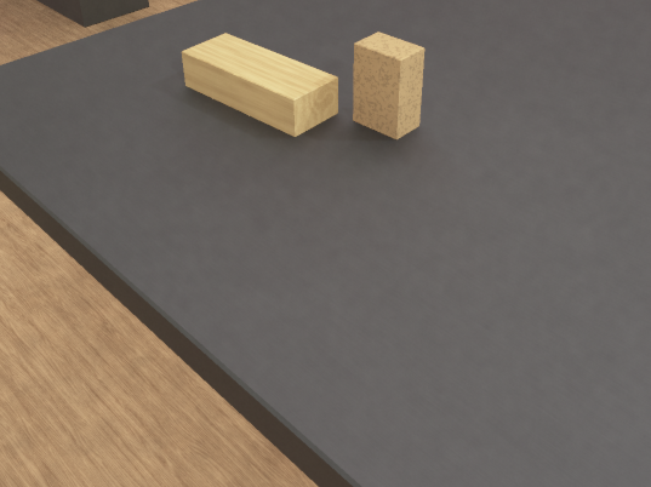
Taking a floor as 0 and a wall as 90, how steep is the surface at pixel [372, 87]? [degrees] 90
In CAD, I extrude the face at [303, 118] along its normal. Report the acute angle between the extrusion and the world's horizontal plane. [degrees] 0
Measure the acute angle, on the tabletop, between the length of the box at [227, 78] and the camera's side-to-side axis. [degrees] 42
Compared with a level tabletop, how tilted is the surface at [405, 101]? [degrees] 90
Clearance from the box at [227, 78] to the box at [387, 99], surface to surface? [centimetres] 2
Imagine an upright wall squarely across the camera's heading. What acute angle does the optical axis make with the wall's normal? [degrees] 38
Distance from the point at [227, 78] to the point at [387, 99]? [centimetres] 14
